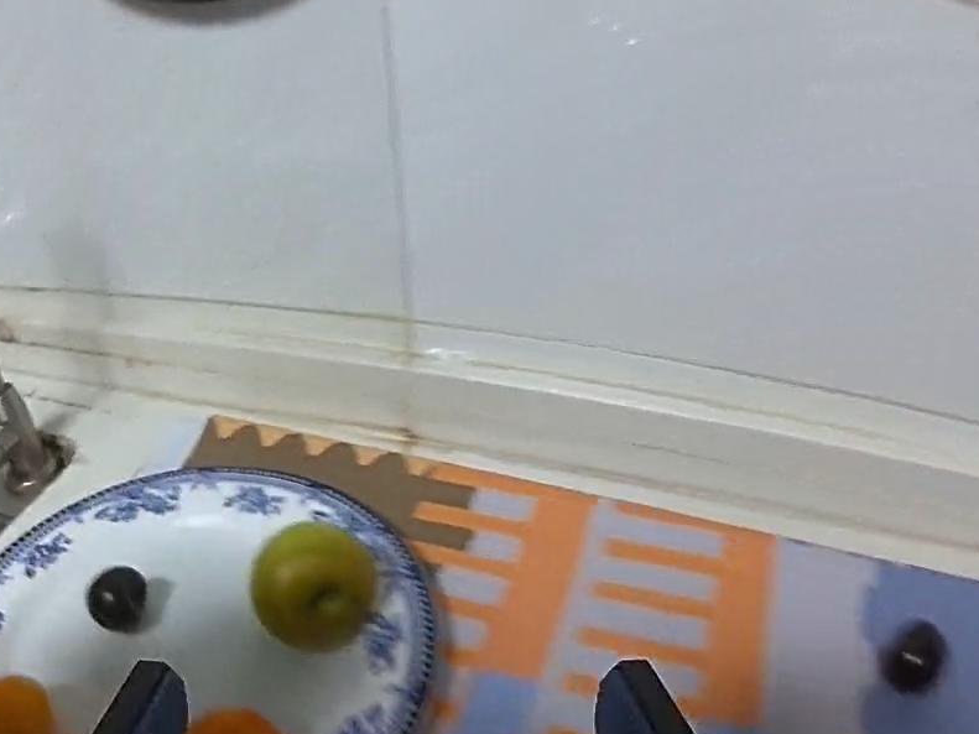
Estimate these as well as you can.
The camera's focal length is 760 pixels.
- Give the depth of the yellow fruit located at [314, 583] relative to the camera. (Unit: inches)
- I'd estimate 10.9 in.
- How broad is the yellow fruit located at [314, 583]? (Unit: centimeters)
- 4.7 cm or so.
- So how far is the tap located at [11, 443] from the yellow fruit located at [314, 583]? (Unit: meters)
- Best guess: 0.241 m.
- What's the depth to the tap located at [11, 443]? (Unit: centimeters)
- About 40.9 cm.
